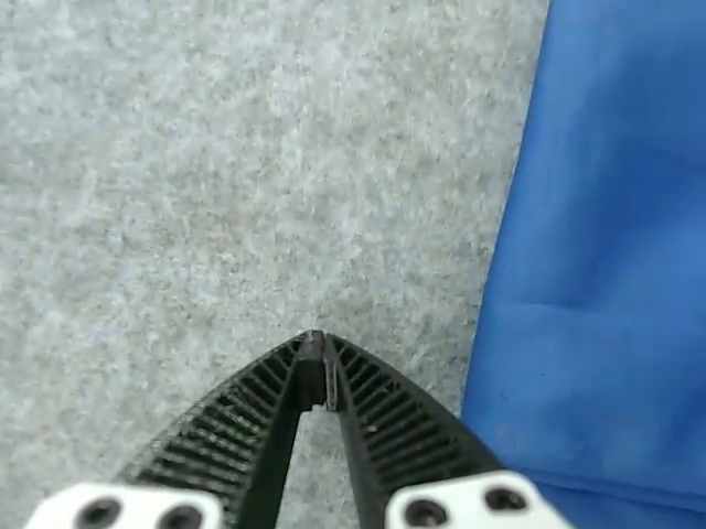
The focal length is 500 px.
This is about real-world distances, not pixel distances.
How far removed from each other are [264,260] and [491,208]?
0.065 metres

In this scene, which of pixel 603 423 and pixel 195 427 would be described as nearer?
pixel 195 427

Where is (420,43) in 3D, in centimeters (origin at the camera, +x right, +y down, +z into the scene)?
(2.3, -6.2, 14.4)

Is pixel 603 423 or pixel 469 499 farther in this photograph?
pixel 603 423

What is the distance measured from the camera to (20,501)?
13.1 centimetres

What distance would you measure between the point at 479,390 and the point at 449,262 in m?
0.035

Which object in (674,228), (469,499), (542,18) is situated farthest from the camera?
(542,18)

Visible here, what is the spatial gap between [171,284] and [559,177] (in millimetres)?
106

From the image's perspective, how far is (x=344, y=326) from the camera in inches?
5.39

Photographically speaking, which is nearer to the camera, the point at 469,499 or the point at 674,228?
the point at 469,499

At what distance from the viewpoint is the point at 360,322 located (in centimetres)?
13.7

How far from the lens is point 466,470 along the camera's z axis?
0.081 m

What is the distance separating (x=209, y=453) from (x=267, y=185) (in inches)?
2.99

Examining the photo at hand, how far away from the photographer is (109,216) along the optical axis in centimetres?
13.8

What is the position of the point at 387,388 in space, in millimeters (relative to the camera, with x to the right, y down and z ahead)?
(9, 26, 102)

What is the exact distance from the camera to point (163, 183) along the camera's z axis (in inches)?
5.47

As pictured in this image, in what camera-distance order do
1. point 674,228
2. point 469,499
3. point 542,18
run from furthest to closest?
point 542,18, point 674,228, point 469,499

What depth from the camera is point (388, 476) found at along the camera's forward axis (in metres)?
0.080

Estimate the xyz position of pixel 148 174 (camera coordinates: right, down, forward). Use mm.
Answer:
(-53, -24, 139)

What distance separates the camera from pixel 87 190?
13.9 centimetres

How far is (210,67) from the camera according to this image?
0.467ft

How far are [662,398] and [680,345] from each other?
17mm
